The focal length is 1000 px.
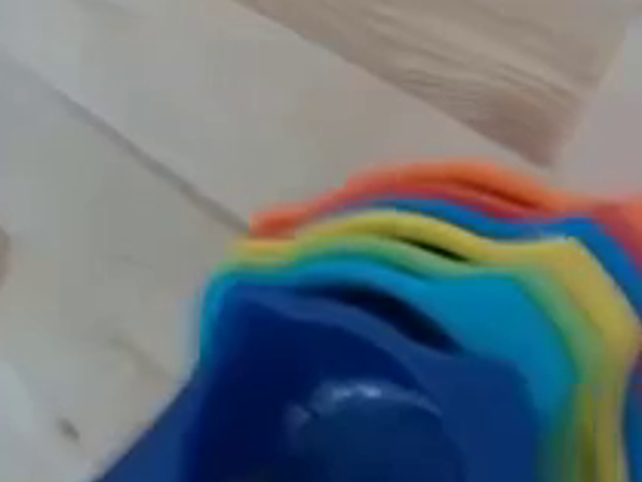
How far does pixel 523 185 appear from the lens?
191mm

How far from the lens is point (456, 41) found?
0.667 feet

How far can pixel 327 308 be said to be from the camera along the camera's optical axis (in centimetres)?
12.6

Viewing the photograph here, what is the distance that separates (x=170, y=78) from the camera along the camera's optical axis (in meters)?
0.255

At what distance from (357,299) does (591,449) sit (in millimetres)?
35

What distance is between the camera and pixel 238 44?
24.1cm

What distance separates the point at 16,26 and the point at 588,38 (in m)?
0.175

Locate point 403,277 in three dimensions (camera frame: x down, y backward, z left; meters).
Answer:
(0.005, -0.122, -0.010)

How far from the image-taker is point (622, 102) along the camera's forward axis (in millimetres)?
180

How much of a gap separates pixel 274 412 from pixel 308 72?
0.363 ft

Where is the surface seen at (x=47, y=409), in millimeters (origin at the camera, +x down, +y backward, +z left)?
(47, -283, 74)

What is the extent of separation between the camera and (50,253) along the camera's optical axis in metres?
0.283

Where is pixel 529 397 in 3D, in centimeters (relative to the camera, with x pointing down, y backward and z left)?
(1.8, -11.2, -2.4)

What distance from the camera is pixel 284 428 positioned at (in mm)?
134

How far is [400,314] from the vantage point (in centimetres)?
12.3
